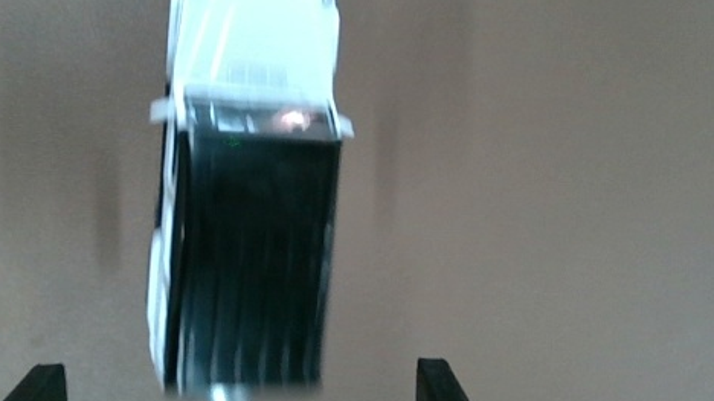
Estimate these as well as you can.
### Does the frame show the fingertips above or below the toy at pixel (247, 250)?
The fingertips appear below the toy at pixel (247, 250) in the frame.

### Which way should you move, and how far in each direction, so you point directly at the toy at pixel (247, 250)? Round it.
Shift it 0 cm to the right and 4 cm up.

